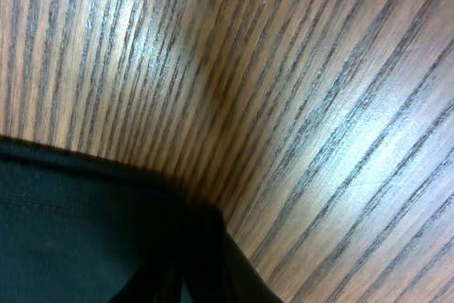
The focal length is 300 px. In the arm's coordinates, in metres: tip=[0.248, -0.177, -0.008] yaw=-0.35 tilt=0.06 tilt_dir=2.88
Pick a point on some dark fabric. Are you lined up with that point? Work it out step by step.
Dark fabric: pixel (42, 224)
Where the gripper would land: (194, 246)
Error right in the image ≈ -0.049 m
Error up in the image ≈ 0.006 m
Image right, in the arm's axes = (cos(yaw), sin(yaw)) = (cos(-0.35), sin(-0.35)) = (0.939, -0.343)
Image up, in the arm's axes = (-sin(yaw), cos(yaw)) = (0.343, 0.939)
Move = error right × image right + error up × image up = -0.049 × (0.939, -0.343) + 0.006 × (0.343, 0.939) = (-0.044, 0.022) m
Goal = tip + move = (0.248, -0.177) + (-0.044, 0.022) = (0.204, -0.155) m
Length of the move = √((-0.044)² + 0.022²) = 0.049 m
Lined up (within 0.02 m)? 0.049 ≥ 0.02, so no
